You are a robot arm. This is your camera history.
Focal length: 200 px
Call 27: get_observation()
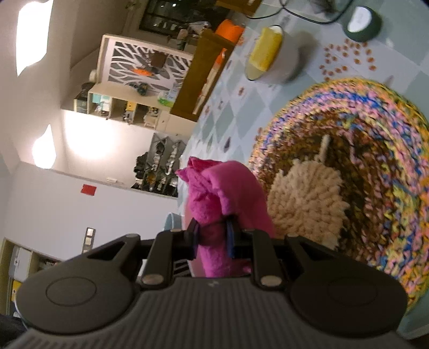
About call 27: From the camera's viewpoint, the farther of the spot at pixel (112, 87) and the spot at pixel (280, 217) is the spot at pixel (112, 87).
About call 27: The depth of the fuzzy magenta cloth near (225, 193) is 11.7 cm.
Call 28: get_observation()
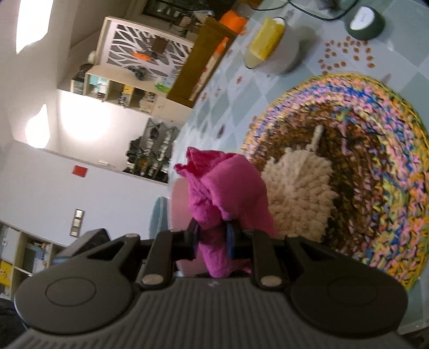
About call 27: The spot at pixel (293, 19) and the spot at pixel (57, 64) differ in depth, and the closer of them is the spot at pixel (293, 19).
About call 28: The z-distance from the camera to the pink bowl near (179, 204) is 19.1 cm.
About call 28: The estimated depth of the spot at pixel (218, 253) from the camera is 11.5 cm.
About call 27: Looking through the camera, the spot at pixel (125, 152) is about 313.6 cm away.
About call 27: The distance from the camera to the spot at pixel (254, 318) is 4.0 cm.
